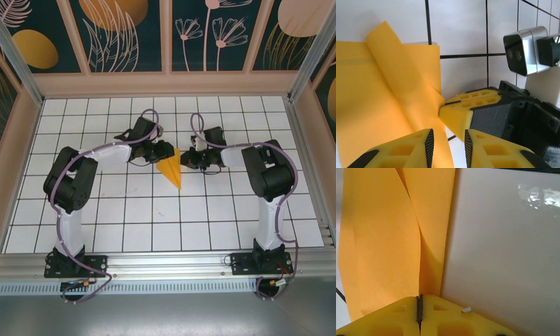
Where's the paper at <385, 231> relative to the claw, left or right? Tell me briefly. Looks like left.
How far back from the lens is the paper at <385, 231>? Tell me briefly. Close to 11.0 cm.
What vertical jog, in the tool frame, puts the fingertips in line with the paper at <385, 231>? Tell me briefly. 1.9 cm up.
